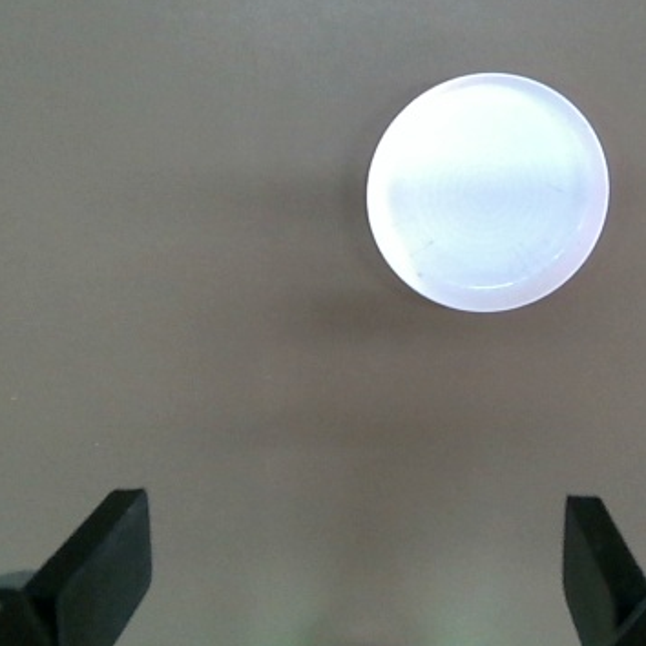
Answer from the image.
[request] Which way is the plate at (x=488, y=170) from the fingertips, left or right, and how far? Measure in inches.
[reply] right by 3.0
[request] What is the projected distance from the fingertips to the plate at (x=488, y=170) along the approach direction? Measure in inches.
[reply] 15.5
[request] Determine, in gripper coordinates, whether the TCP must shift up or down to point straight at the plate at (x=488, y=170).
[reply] up
